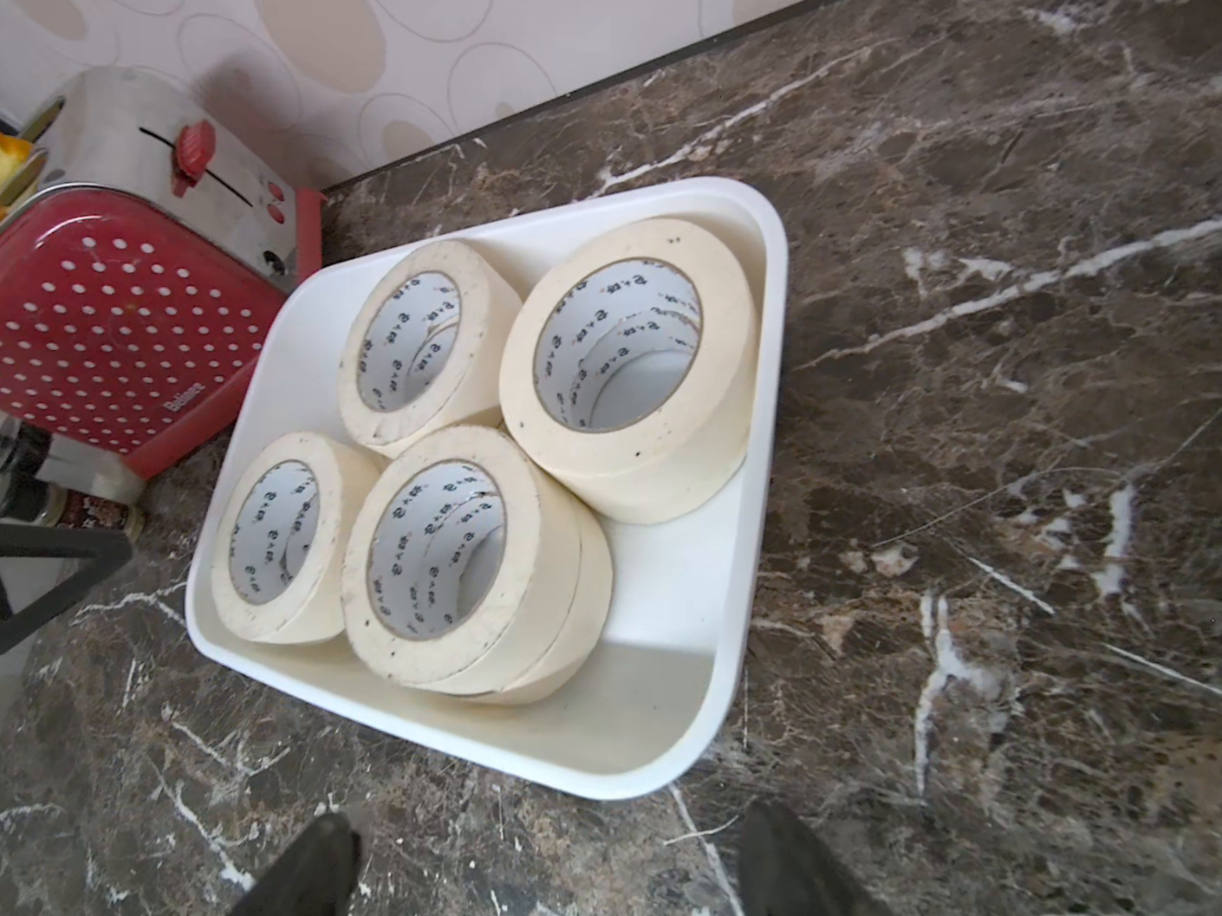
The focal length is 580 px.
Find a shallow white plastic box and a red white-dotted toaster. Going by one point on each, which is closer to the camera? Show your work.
Shallow white plastic box: at (690, 555), depth ~ 28.7 cm
Red white-dotted toaster: at (100, 323), depth ~ 42.3 cm
Depths: 28.7 < 42.3
Answer: shallow white plastic box
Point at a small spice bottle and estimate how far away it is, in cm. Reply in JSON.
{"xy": [31, 500], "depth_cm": 50.5}
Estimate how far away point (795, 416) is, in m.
0.283
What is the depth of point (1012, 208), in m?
0.261
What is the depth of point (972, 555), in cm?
23.2
